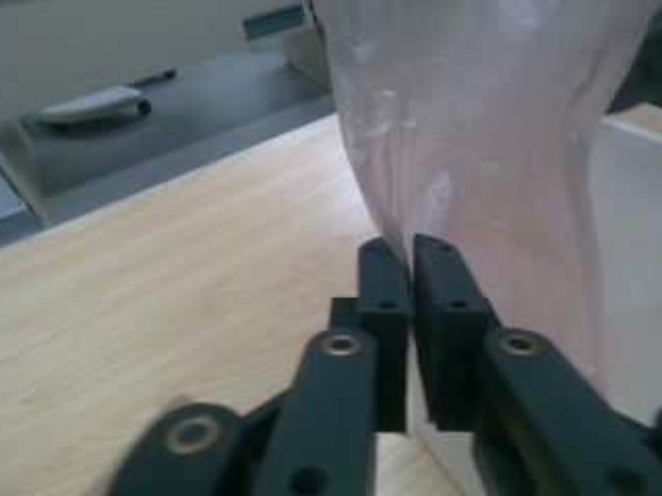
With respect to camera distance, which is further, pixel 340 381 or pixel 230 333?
pixel 230 333

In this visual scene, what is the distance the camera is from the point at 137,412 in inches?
11.20

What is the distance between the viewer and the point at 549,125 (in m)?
0.126

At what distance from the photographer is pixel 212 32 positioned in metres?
1.424

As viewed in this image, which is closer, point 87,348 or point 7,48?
point 87,348

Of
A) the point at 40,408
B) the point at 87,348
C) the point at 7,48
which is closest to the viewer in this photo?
the point at 40,408

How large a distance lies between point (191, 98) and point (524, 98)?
208.1 centimetres

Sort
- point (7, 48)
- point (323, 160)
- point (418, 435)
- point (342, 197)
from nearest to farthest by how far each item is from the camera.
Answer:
point (418, 435) → point (342, 197) → point (323, 160) → point (7, 48)

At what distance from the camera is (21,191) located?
1.387 m

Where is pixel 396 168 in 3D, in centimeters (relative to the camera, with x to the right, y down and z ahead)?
(1.8, -2.2, 12.2)

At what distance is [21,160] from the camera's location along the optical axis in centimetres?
152.6

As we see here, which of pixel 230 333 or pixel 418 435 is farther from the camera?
pixel 230 333

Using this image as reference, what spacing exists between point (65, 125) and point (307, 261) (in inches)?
77.94

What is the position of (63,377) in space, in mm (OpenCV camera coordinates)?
(-179, 87, 310)

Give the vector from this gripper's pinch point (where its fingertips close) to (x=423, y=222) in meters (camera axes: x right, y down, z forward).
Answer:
(0.009, -0.014, 0.015)

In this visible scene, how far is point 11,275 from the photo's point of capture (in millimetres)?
391

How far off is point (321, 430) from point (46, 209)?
1.705 meters

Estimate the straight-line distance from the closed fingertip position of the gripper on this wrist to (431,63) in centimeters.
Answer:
5.8

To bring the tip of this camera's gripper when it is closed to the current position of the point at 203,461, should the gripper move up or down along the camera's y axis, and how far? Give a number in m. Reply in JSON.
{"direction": "down", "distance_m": 0.019}

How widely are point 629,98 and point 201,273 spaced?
0.312m

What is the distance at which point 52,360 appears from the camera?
32.1 cm

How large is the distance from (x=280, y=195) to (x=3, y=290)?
24.1cm

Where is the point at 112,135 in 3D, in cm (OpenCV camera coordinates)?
(-86.7, -45.0, 183.1)

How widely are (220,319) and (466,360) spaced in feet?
0.908

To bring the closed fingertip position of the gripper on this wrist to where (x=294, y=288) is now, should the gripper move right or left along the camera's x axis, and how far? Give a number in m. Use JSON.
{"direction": "left", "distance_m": 0.044}

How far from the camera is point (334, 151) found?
47.6 cm

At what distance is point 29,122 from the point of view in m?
1.966
